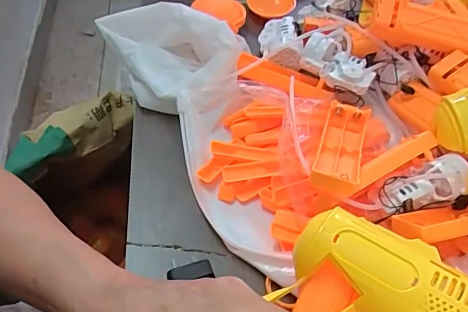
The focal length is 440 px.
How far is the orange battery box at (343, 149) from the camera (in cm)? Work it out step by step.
Edge pixels: (355, 107), (330, 193)
Physical size ≈ 7.1 cm
Apparent size = √((355 − 330)² + (193 − 107)²) = 90 px
Distance from the camera = focal length × physical size ÷ apparent size = 440 × 7.1 ÷ 90 = 34.7 cm
